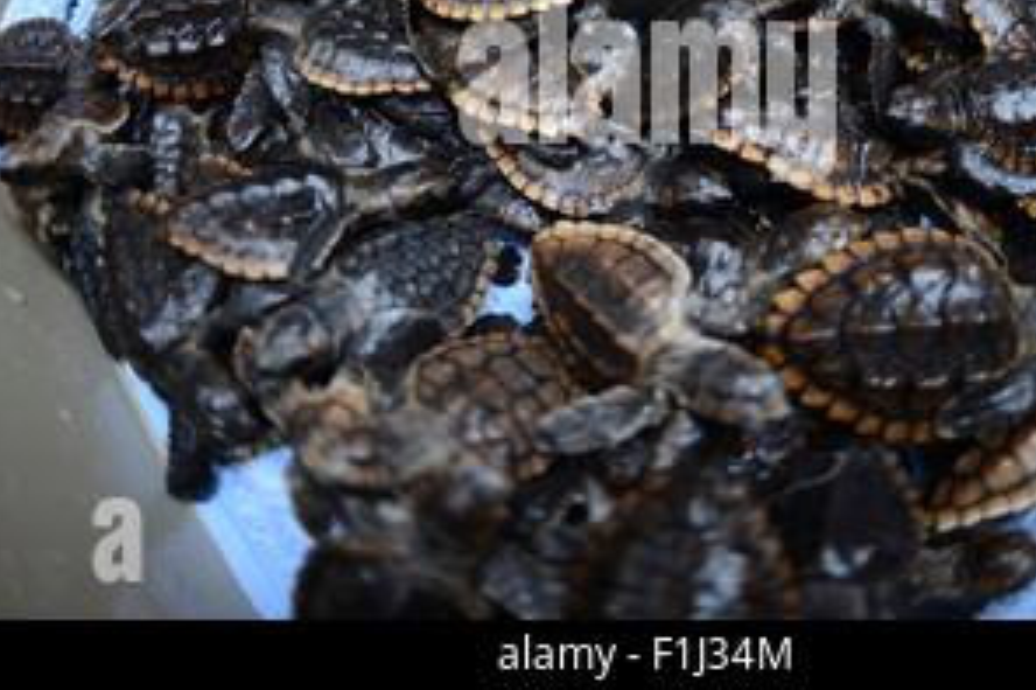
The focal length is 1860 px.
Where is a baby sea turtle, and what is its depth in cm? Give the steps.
Position in the image: (372, 306)
Edge pixels: (243, 380), (498, 236)
Size in the image = sqrt((498 - 243)^2 + (380 - 236)^2) = 293 px
Physical size ≈ 5.3 cm
Distance from the camera = focal length * physical size / size in the image = 1860 * 5.3 / 293 = 33.6 cm
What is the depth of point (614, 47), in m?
0.367
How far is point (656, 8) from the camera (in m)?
0.375
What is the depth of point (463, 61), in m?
0.370
